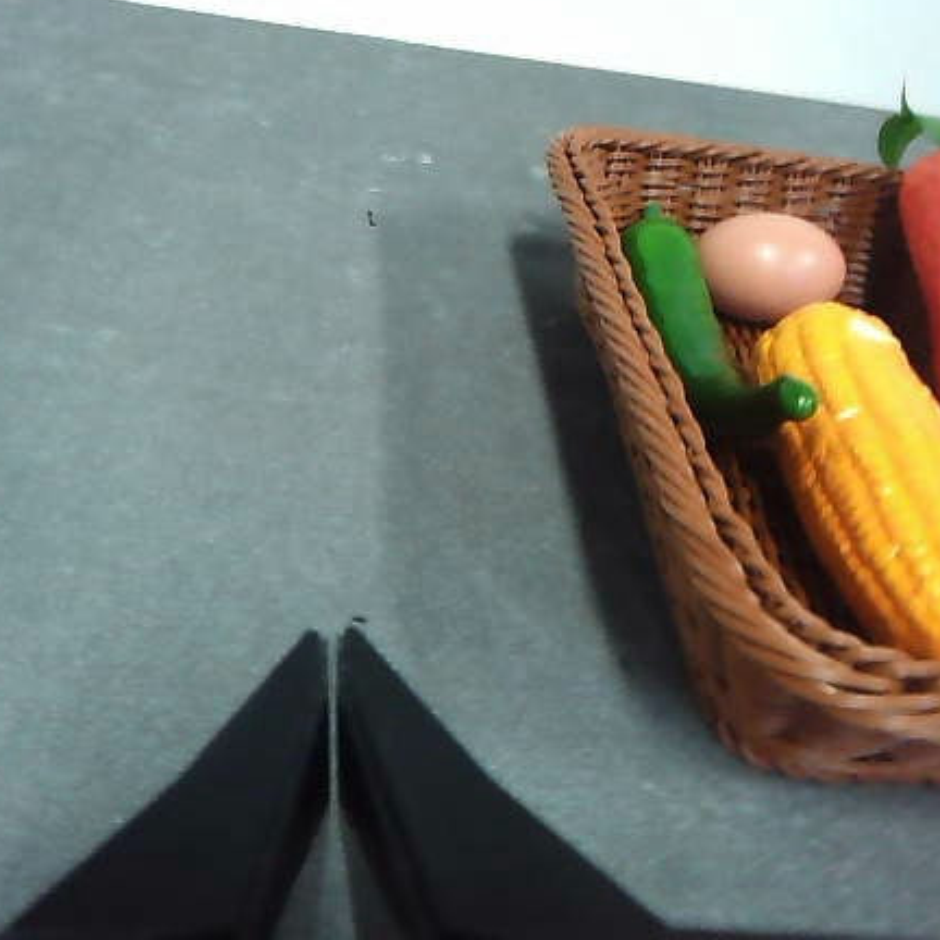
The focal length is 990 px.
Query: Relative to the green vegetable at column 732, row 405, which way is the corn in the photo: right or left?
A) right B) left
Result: A
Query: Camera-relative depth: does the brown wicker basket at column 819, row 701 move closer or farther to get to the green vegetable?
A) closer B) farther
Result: B
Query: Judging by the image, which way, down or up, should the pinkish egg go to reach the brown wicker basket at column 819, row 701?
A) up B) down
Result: B
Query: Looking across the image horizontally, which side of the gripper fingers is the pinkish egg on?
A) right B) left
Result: A
